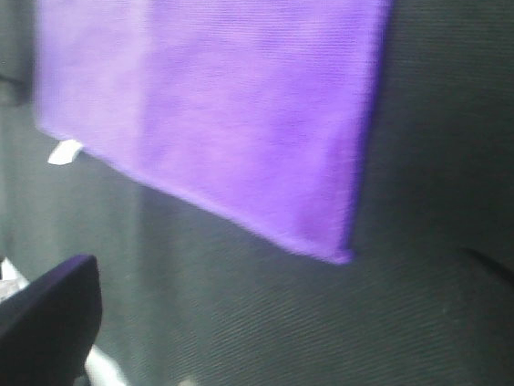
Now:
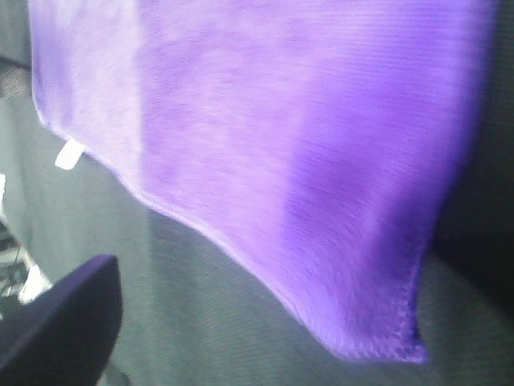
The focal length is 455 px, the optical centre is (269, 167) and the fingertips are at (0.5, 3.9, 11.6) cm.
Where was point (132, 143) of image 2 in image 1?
[129, 131]
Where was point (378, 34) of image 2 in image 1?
[324, 34]
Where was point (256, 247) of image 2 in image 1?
[231, 195]
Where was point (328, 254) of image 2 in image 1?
[289, 186]
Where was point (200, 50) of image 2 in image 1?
[192, 53]
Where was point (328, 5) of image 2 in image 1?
[290, 17]
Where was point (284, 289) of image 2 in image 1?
[254, 219]
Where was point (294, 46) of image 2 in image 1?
[266, 46]
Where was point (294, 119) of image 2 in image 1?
[265, 96]
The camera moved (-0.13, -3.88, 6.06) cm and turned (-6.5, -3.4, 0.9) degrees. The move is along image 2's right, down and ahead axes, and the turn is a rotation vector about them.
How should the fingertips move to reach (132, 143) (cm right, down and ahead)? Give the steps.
Same point in image 1: (129, 131)
Lens distortion: small
With the camera's turn undone = (129, 131) rotated by (6.5, 3.4, -0.9) degrees = (155, 81)
Disparity in y = 81 - 143 = -62 px
Pixels from centre = 81 - 167 = -86 px
Depth = (focal length · move down - pixels from centre · move ahead) / disparity = (455 · (-3.88) - (-86) · 6.06) / (-62) = (-1765.4 - (-521.16)) / (-62) = -1244.24 / (-62) = 20.1 cm
Right of the camera = (x - centre x) · depth / focal length = (132 - 269) · 20.1 / 455 = -6.1 cm
Down from the camera = (y - centre y) · depth / focal length = (143 - 167) · 20.1 / 455 = -1.1 cm
From the fingertips = (right, down, depth) - fingertips = (-6.1, -1.1, 20.1) - (0.5, 3.9, 11.6) = (-6.6, -5.0, 8.5) cm
If I closed now, would that point be between the fingertips? no
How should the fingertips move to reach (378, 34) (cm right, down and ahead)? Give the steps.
Same point in image 1: (324, 34)
Lens distortion: small
With the camera's turn undone = (324, 34) rotated by (6.5, 3.4, -0.9) degrees = (352, -27)
Disparity in y = -27 - 34 = -61 px
Pixels from centre = -27 - 167 = -194 px
Depth = (focal length · move down - pixels from centre · move ahead) / disparity = (455 · (-3.88) - (-194) · 6.06) / (-61) = (-1765.4 - (-1175.64)) / (-61) = -589.76 / (-61) = 9.7 cm
Right of the camera = (x - centre x) · depth / focal length = (378 - 269) · 9.7 / 455 = 2.3 cm
Down from the camera = (y - centre y) · depth / focal length = (34 - 167) · 9.7 / 455 = -2.8 cm
From the fingertips = (right, down, depth) - fingertips = (2.3, -2.8, 9.7) - (0.5, 3.9, 11.6) = (1.8, -6.7, -1.9) cm
If I closed now, would that point be between the fingertips? no
